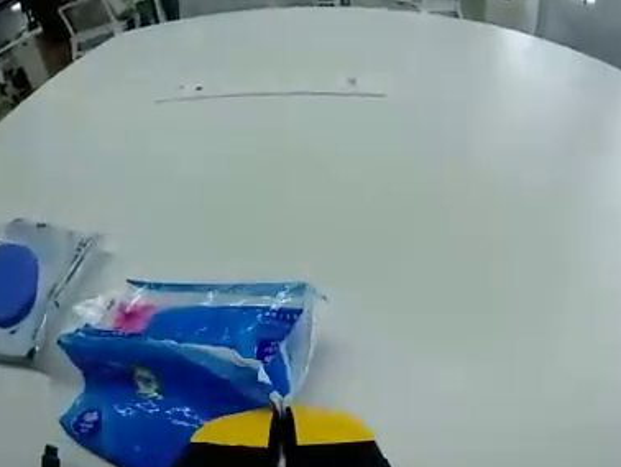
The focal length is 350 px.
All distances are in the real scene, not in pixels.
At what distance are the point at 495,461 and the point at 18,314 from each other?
1.008 feet

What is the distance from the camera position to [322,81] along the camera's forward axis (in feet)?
1.337

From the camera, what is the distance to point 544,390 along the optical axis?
0.149 meters

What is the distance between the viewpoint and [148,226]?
0.243 m

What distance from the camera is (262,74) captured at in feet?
1.411

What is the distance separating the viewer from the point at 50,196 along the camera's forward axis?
0.917 ft

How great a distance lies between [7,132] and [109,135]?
0.328m

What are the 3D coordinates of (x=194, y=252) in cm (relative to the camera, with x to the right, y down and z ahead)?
(-7.7, 1.2, 22.3)

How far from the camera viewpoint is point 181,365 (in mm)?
126

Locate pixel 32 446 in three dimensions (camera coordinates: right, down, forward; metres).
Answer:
(-0.159, 0.124, 0.123)

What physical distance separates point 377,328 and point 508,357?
0.268 ft

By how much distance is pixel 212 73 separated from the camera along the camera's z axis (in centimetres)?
45.1

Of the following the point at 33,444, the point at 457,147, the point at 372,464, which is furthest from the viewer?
the point at 457,147

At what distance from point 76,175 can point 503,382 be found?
15.95 inches

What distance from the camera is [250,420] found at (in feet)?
0.295

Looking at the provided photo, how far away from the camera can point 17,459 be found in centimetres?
11.4

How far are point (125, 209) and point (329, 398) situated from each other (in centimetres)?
21.6

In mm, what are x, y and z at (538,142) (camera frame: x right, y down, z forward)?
(257, -104, 319)

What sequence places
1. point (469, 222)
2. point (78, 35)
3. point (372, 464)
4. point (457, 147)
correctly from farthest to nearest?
point (78, 35)
point (457, 147)
point (469, 222)
point (372, 464)

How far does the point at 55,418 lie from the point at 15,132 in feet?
1.787

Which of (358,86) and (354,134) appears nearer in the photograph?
(354,134)

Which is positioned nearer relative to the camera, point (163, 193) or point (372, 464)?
point (372, 464)

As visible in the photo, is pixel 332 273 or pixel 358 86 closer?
pixel 332 273
